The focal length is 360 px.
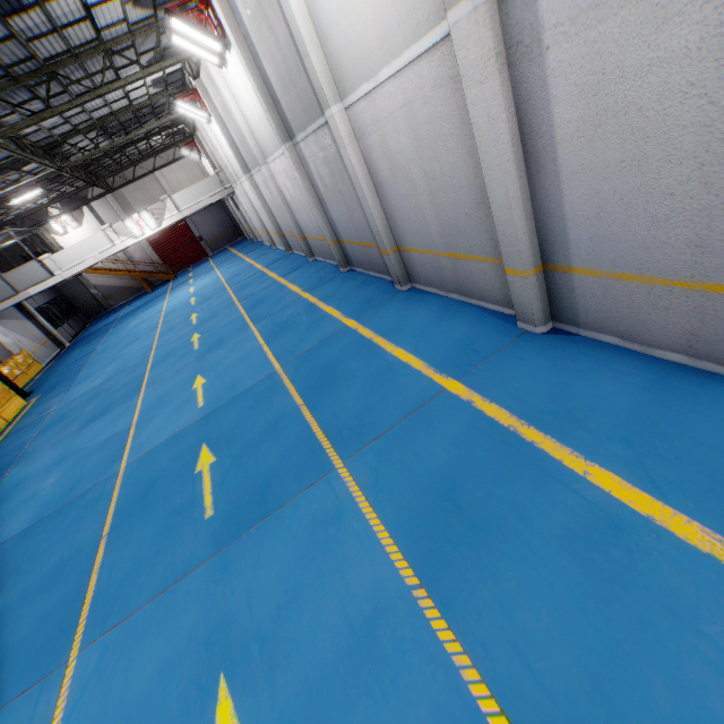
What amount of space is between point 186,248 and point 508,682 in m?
39.0

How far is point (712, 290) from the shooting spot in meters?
3.46

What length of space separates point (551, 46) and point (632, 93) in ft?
3.04

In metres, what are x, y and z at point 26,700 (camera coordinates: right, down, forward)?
(-3.88, 3.92, 4.18)

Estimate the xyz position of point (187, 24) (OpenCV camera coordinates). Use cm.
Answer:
(-472, -912, 977)

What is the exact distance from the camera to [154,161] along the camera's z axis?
31.5 meters

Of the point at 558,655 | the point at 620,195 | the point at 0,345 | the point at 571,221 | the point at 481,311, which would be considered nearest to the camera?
the point at 558,655

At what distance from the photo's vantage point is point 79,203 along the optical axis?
3039cm

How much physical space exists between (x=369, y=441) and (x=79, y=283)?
37733mm

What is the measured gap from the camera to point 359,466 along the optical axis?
16.3 feet

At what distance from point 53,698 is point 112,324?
27.0 meters

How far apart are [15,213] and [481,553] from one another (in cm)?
3834

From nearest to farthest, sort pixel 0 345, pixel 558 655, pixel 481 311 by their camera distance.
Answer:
pixel 558 655 < pixel 481 311 < pixel 0 345

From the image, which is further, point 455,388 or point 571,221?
point 455,388

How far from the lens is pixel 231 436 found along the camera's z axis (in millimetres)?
6973

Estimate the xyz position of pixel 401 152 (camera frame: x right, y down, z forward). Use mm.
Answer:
(686, -3691, 6367)

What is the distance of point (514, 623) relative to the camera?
9.50ft

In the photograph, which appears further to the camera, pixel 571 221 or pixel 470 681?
pixel 571 221

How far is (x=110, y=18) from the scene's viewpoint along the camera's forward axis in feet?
35.8

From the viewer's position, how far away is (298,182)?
11328 millimetres

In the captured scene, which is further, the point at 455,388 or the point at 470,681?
the point at 455,388

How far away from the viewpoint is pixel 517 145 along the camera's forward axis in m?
4.28

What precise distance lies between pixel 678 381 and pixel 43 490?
12.2 m
